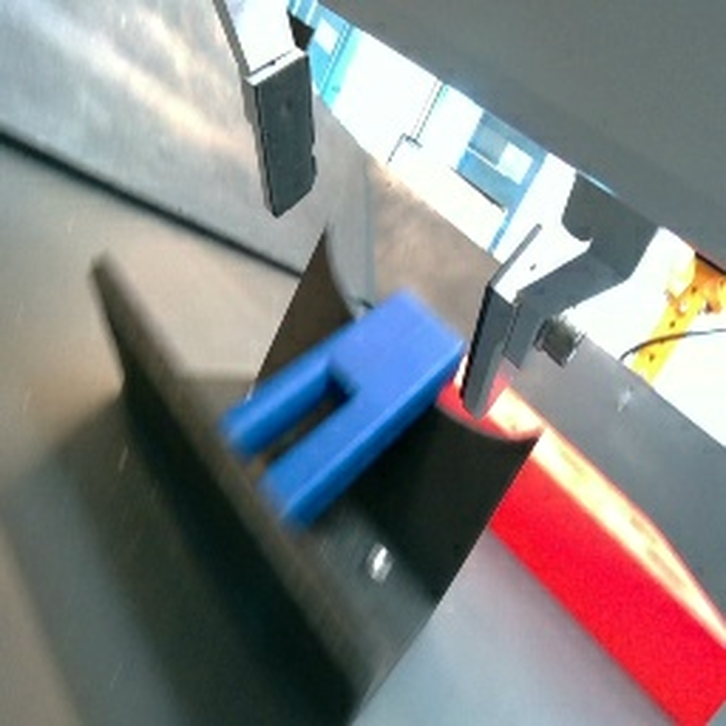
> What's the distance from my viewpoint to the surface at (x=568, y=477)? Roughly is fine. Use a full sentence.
The scene depth at the surface at (x=568, y=477) is 317 mm.
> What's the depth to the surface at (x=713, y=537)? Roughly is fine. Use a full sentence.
The estimated depth of the surface at (x=713, y=537) from the camera is 479 mm.
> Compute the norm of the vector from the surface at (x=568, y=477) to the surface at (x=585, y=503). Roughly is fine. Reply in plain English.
Straight-line distance, the surface at (x=568, y=477) to the surface at (x=585, y=503): 30 mm.
